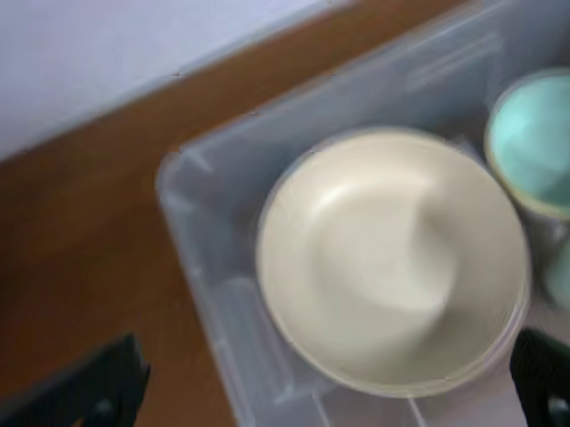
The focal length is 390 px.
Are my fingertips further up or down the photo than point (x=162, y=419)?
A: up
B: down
A: up
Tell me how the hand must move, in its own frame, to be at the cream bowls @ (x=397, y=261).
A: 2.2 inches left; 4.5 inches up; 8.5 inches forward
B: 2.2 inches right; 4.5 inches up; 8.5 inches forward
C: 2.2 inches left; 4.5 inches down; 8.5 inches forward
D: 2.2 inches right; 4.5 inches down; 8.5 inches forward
D: 2.2 inches right; 4.5 inches down; 8.5 inches forward
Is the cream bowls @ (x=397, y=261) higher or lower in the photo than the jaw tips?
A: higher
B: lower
A: higher
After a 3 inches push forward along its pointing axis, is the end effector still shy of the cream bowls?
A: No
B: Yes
B: Yes
